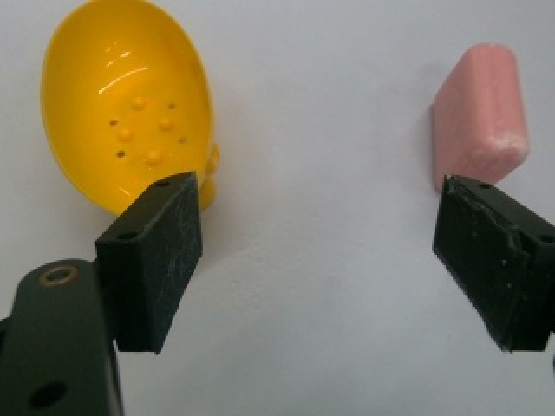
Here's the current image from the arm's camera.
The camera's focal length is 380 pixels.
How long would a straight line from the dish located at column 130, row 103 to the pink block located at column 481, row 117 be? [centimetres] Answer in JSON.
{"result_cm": 18.6}
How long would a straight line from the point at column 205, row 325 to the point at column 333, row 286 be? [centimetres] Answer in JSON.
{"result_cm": 6.8}
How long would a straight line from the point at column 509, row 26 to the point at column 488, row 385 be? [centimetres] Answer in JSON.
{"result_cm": 26.7}
